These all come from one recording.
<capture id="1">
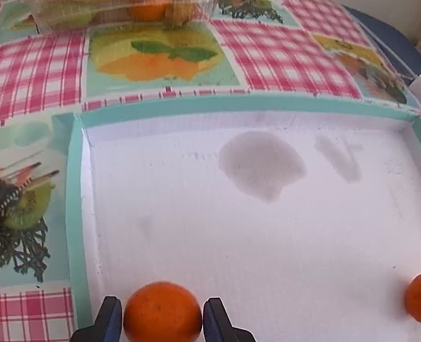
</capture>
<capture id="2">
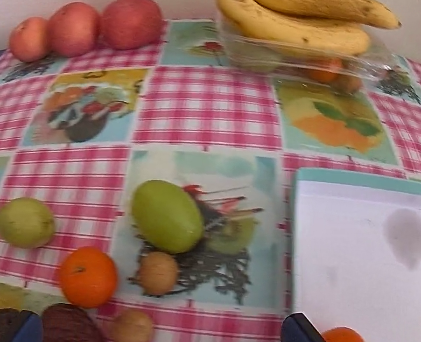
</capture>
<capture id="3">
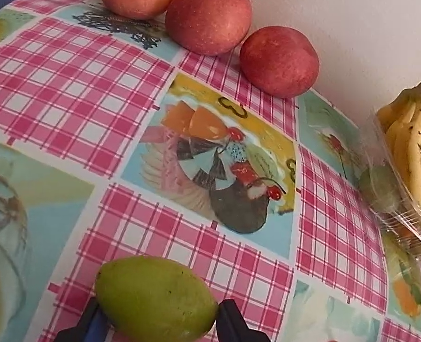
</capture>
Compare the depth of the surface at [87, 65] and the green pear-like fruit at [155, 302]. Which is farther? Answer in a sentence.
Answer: Of the surface at [87, 65] and the green pear-like fruit at [155, 302], the more remote from the camera is the surface at [87, 65].
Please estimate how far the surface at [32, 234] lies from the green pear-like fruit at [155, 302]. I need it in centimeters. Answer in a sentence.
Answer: The straight-line distance between the surface at [32, 234] and the green pear-like fruit at [155, 302] is 6.8 centimetres.
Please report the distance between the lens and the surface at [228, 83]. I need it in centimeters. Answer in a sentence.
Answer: Measured from the camera, the surface at [228, 83] is 24.7 centimetres away.
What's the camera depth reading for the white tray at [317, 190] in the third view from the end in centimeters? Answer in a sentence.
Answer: In camera coordinates, the white tray at [317, 190] in the third view from the end has a depth of 18.4 centimetres.
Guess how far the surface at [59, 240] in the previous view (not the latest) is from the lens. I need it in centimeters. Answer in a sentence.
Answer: Judging by eye, the surface at [59, 240] in the previous view (not the latest) is 18.6 centimetres from the camera.
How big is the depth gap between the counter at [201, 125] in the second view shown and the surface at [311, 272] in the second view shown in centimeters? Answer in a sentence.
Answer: Depth-wise, the counter at [201, 125] in the second view shown exceeds the surface at [311, 272] in the second view shown by 6.9 centimetres.
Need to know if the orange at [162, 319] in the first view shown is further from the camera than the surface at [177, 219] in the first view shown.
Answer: no
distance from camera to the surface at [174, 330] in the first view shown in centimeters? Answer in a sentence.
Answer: Measured from the camera, the surface at [174, 330] in the first view shown is 9.3 centimetres away.
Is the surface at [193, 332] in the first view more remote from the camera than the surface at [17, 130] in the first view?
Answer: no
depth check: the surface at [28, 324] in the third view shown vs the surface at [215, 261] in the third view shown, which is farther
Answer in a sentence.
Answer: Between the surface at [28, 324] in the third view shown and the surface at [215, 261] in the third view shown, the one lying at greater depth is the surface at [215, 261] in the third view shown.
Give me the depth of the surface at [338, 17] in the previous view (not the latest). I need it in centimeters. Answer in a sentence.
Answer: The camera sees the surface at [338, 17] in the previous view (not the latest) at a depth of 25.7 centimetres.
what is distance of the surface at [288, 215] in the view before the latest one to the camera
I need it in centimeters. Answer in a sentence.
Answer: The surface at [288, 215] in the view before the latest one appears at a camera distance of 20.0 centimetres.
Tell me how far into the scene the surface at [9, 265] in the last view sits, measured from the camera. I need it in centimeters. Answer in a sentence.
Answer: The surface at [9, 265] in the last view appears at a camera distance of 9.7 centimetres.
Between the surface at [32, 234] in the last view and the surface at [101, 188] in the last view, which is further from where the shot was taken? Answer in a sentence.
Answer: Ranking the surface at [101, 188] in the last view and the surface at [32, 234] in the last view by depth, the farther comes out as the surface at [101, 188] in the last view.
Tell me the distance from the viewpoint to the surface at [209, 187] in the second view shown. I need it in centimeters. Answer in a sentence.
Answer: The surface at [209, 187] in the second view shown lies at roughly 21.1 centimetres from the camera.
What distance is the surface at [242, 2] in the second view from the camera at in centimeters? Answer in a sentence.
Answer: Measured from the camera, the surface at [242, 2] in the second view is 23.2 centimetres away.
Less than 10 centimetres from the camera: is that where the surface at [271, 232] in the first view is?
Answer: no
